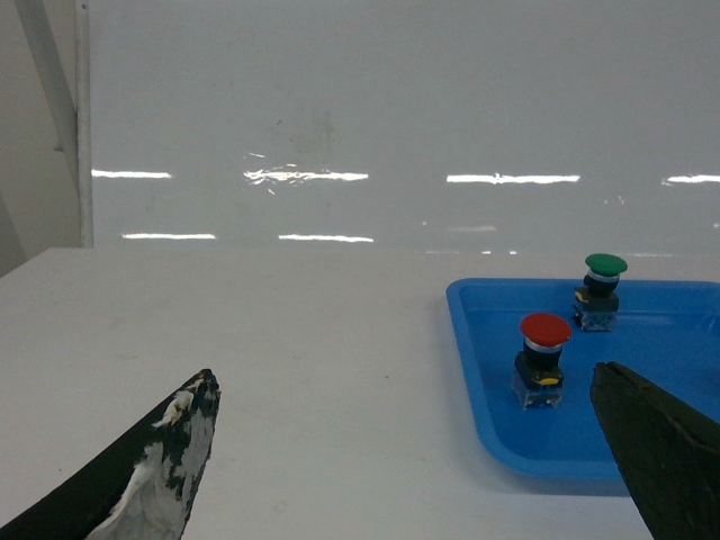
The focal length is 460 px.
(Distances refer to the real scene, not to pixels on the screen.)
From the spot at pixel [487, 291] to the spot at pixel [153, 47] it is 57.0 cm.
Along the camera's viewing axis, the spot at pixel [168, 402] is 8.4 cm out.
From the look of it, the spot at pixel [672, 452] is 7.9 cm from the camera.
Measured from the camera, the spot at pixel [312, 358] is 45.0 cm away.
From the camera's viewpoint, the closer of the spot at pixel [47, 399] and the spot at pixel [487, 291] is the spot at pixel [47, 399].
